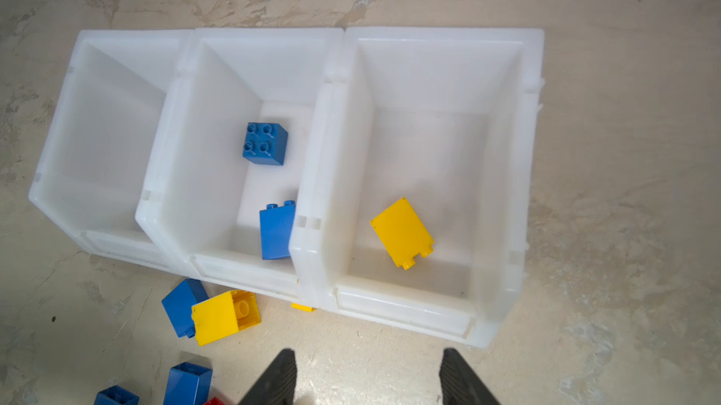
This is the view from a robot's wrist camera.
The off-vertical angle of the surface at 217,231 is 1 deg.
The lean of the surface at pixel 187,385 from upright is 89 deg.
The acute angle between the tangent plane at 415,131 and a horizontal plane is 1 deg.
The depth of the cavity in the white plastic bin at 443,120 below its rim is 7.7 cm.
